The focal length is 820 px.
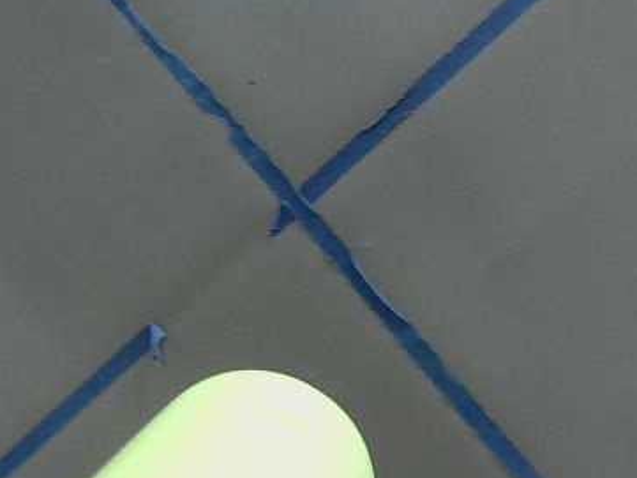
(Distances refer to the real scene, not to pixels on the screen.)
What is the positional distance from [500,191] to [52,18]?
232 mm

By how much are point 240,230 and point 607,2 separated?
19.2 cm

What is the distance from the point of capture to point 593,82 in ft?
1.155

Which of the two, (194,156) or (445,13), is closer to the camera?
(445,13)

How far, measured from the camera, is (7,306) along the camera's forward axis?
0.406m

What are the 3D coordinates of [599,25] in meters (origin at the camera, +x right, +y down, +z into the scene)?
(0.121, -0.092, 0.351)

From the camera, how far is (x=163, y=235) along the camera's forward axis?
39.0 cm

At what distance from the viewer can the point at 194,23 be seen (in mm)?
384

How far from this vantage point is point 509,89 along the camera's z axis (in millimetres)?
359

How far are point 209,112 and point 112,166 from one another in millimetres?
55

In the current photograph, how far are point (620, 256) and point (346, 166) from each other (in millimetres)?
125

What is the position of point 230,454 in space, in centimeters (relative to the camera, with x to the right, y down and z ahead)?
(-1.2, 3.0, 11.3)

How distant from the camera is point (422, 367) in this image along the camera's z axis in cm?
37.0

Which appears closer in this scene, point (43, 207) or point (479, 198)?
point (479, 198)

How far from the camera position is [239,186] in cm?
38.3

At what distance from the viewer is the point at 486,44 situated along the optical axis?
0.360 meters

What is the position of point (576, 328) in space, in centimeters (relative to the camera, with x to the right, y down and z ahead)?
(11.2, 3.9, 35.7)

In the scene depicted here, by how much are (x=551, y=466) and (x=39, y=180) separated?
0.900ft

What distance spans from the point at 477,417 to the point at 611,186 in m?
0.117

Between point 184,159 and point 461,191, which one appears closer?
point 461,191

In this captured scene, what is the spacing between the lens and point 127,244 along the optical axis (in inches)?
15.51
